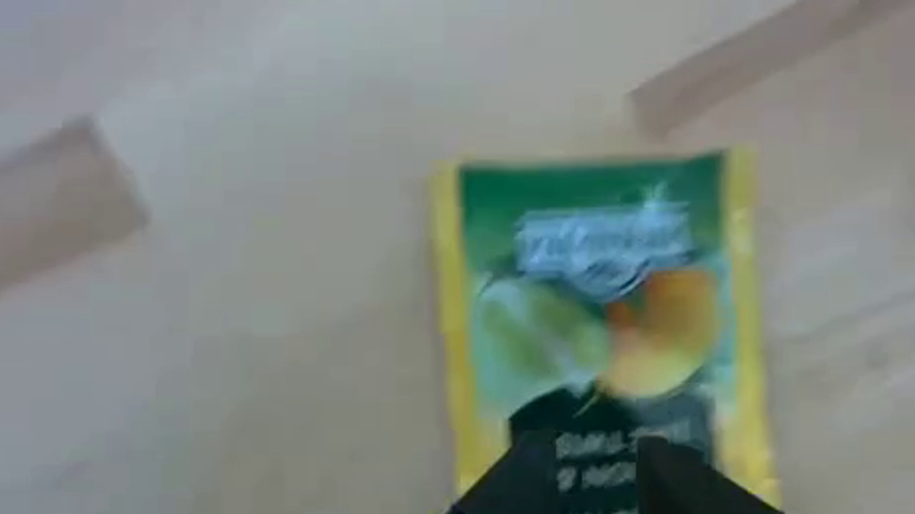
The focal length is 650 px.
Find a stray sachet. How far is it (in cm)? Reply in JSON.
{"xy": [595, 250], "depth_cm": 13.6}
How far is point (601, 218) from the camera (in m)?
0.136
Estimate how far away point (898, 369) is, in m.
0.146
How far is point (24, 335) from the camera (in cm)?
12.4
